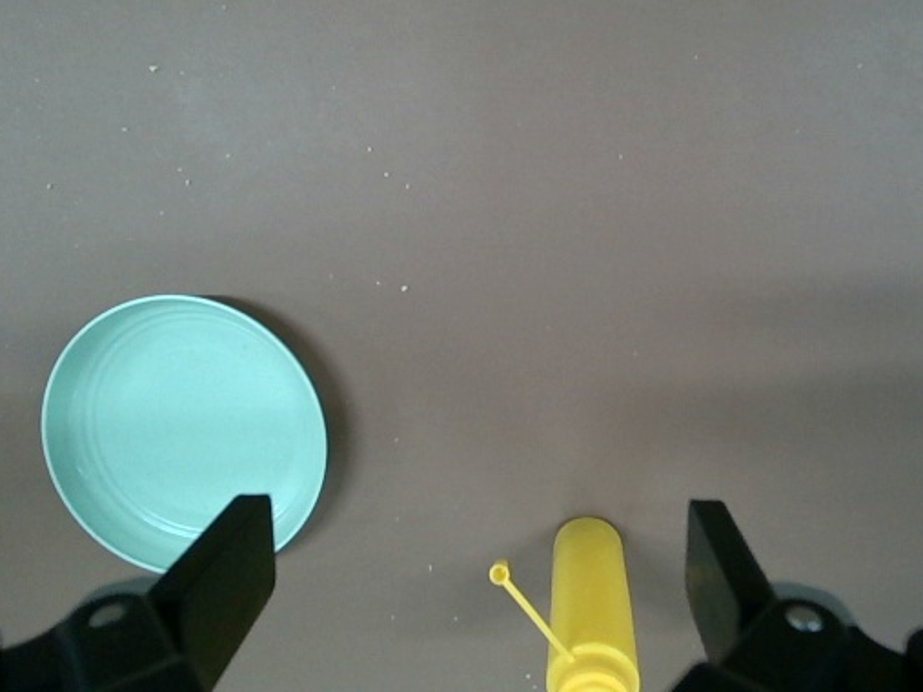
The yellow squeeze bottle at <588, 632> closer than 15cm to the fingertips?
no

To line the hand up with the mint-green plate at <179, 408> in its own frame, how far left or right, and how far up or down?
23.6cm to the left; 8.4cm down

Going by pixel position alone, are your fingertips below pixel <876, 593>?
no

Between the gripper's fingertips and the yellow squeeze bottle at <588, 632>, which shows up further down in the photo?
the yellow squeeze bottle at <588, 632>

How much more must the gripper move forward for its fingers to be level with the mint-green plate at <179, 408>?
32.4cm

